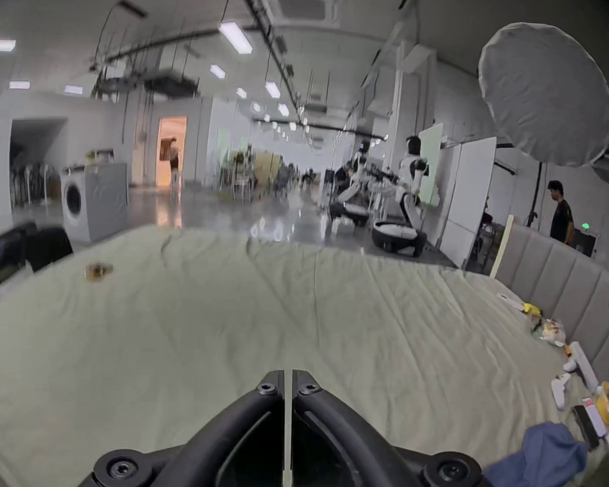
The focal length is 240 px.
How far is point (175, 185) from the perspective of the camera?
240.10 inches

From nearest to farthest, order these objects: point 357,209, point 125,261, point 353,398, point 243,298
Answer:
point 353,398 < point 243,298 < point 125,261 < point 357,209

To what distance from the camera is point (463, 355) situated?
45.5cm

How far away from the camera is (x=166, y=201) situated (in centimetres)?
449.3

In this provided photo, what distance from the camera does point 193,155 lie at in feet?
20.460

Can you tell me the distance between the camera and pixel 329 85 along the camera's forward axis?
6.478m

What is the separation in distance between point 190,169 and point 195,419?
7331 millimetres

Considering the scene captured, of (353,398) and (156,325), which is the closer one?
(353,398)

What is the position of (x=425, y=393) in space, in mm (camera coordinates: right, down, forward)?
(233, 269, 342)

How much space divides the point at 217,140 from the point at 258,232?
15.931 ft

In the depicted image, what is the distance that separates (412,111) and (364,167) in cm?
319.3

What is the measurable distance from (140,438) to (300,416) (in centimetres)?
29.4

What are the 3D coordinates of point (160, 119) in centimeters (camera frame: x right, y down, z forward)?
(-436.0, -401.6, 583.7)

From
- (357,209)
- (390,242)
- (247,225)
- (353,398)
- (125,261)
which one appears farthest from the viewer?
(357,209)

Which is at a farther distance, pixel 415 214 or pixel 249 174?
pixel 249 174

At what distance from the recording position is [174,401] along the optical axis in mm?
252

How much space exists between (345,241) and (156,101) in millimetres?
7319

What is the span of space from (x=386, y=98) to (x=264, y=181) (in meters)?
4.570

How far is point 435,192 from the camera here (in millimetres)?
3557

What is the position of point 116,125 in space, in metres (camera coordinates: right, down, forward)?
(-5.549, -3.829, 5.072)

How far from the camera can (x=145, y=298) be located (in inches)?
18.83

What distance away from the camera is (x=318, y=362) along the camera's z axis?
39.4 cm

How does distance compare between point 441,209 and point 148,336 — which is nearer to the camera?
point 148,336
